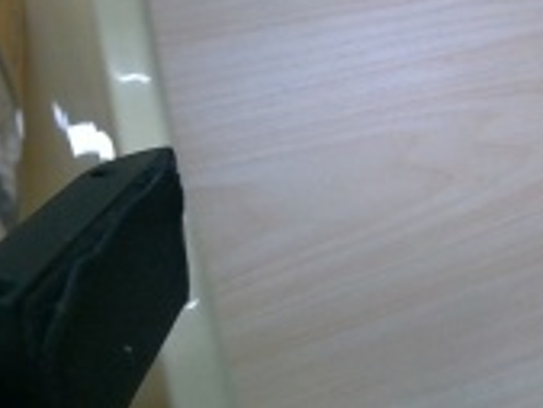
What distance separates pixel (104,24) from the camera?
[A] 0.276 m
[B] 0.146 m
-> [B] 0.146 m
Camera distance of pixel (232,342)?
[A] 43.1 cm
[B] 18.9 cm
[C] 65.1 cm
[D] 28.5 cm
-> [D] 28.5 cm
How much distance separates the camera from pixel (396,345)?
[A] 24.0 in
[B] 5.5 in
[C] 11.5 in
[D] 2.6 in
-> [C] 11.5 in
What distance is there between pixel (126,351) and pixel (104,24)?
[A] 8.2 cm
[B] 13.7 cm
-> [A] 8.2 cm
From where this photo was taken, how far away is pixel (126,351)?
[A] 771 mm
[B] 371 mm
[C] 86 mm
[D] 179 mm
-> [C] 86 mm
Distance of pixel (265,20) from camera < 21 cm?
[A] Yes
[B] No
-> [B] No
